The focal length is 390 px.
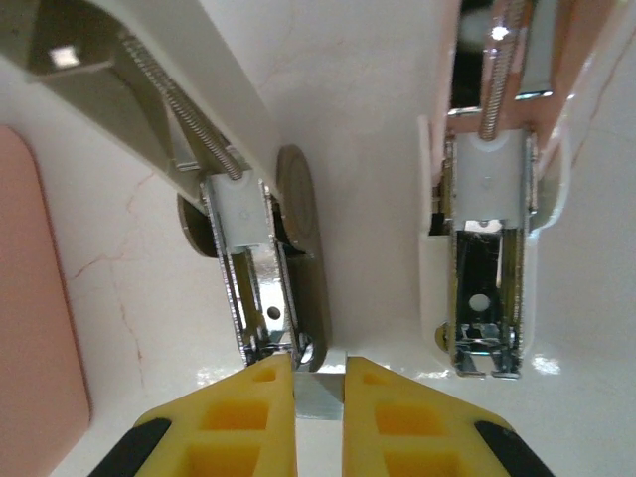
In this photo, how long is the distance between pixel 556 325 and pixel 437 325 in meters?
0.032

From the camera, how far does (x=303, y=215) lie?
0.095 metres

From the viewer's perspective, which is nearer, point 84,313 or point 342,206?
point 342,206

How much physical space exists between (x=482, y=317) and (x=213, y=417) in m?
0.061

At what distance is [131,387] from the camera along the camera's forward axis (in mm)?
135

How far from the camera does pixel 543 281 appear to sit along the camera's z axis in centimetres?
9.9

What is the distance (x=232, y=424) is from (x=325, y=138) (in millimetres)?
72

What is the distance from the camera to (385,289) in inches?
4.28

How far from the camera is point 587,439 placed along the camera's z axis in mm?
104

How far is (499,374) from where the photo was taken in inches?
3.29

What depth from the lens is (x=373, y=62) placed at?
0.322ft

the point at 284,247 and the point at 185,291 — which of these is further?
the point at 185,291

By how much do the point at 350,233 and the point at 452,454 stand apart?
62 mm

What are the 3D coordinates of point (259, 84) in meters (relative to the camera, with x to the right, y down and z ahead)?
(-0.015, -0.042, 0.105)

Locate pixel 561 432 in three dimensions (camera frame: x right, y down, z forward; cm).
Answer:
(6.7, 5.3, 10.6)

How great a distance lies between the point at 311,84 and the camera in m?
0.102

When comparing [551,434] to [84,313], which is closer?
[551,434]

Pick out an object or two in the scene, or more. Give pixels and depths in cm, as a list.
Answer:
- small grey strip [320, 397]: 9.6 cm
- stapler [243, 234]: 9.1 cm
